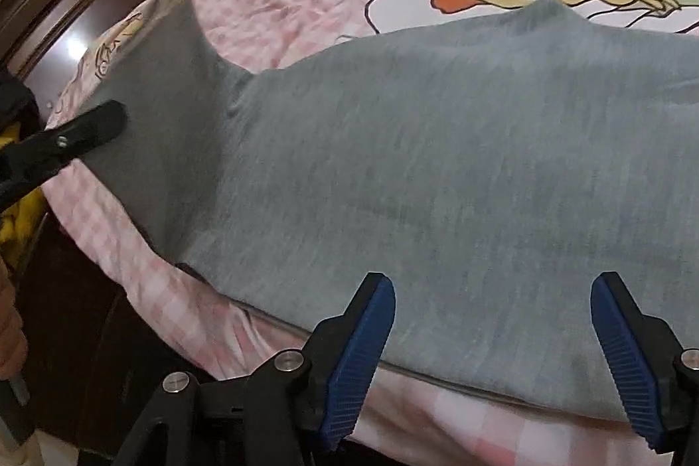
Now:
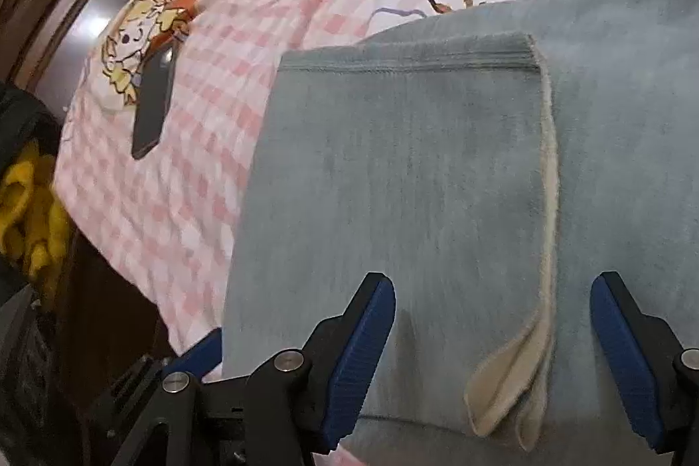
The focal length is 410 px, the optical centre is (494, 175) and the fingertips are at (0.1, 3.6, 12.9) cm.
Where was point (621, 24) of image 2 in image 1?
[489, 36]
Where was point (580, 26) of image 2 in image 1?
[464, 38]
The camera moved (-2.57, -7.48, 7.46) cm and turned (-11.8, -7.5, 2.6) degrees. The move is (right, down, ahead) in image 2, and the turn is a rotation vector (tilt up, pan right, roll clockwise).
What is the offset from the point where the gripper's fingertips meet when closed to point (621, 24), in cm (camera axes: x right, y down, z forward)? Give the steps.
Match in image 1: (489, 36)
Lens distortion: large, but it has little effect on this depth
With the camera's turn undone = (489, 36) rotated by (11.8, 7.5, -2.6) degrees = (536, -69)
Shift in y = -69 − 24 = -93 px
Pixels from centre = -69 − 175 = -244 px
Depth = (focal length × move down − pixels from centre × move ahead) / shift = (410 × (-7.48) − (-244) × 7.46) / (-93) = (-3066.8 − (-1820.24)) / (-93) = -1246.56 / (-93) = 13.4 cm
Right of the camera ≈ 4.5 cm
Down from the camera ≈ -5.4 cm
From the fingertips = (right, down, depth) − fingertips = (4.5, -5.4, 13.4) − (0.1, 3.6, 12.9) = (4.4, -9.0, 0.5) cm
Would closing now pinch that exact spot? no
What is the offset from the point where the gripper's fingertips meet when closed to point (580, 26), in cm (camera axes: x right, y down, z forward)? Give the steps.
Match in image 1: (464, 38)
Lens distortion: small
With the camera's turn undone = (464, 38) rotated by (11.8, 7.5, -2.6) degrees = (509, -64)
Shift in y = -64 − 26 = -90 px
Pixels from centre = -64 − 175 = -239 px
Depth = (focal length × move down − pixels from centre × move ahead) / shift = (410 × (-7.48) − (-239) × 7.46) / (-90) = (-3066.8 − (-1782.94)) / (-90) = -1283.86 / (-90) = 14.3 cm
Right of the camera ≈ 3.2 cm
Down from the camera ≈ -5.5 cm
From the fingertips = (right, down, depth) − fingertips = (3.2, -5.5, 14.3) − (0.1, 3.6, 12.9) = (3.1, -9.1, 1.4) cm
Would closing now pinch that exact spot? no
